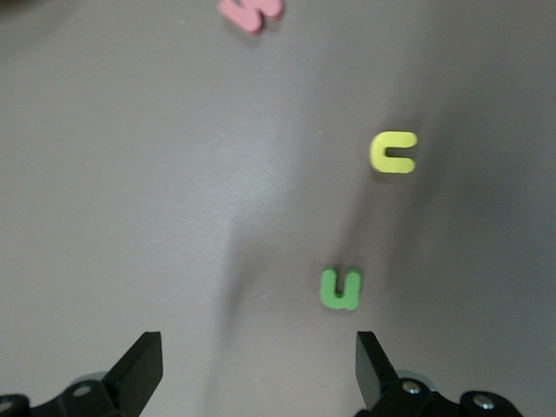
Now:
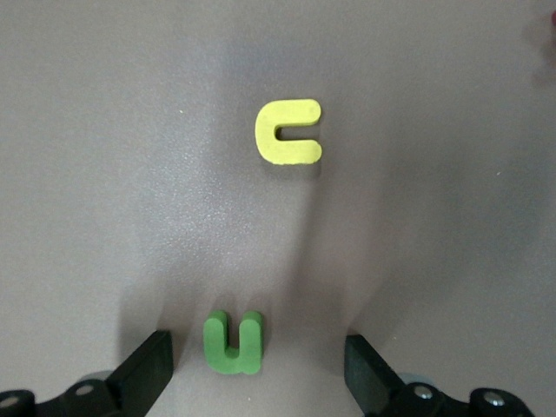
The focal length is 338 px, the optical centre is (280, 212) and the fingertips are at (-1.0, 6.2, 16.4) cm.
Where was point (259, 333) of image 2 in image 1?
[359, 283]
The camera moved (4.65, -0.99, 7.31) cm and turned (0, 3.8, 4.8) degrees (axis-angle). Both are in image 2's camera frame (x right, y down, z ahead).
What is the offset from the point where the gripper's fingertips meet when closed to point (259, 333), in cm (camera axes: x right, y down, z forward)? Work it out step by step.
Same point in image 1: (359, 283)
Lens distortion: small
Without the rotation = (359, 283) rotated by (0, -3.8, -4.8) degrees = (341, 276)
Parallax in x = 341 - 259 = 82 px
Pixels from centre = 341 - 280 = 61 px
Depth = (focal length · move right - pixels from centre · move ahead) / parallax = (338 · 4.65 - 61 · 7.31) / 82 = (1571.7 - 445.91) / 82 = 1125.79 / 82 = 13.7 cm
Right of the camera = (x - centre x) · depth / focal length = (259 - 280) · 13.7 / 338 = -0.9 cm
Down from the camera = (y - centre y) · depth / focal length = (333 - 212) · 13.7 / 338 = 4.9 cm
Offset = (right, down, depth) - fingertips = (-0.9, 4.9, 13.7) - (-1.0, 6.2, 16.4) = (0.1, -1.3, -2.7) cm
Between the fingers? maybe
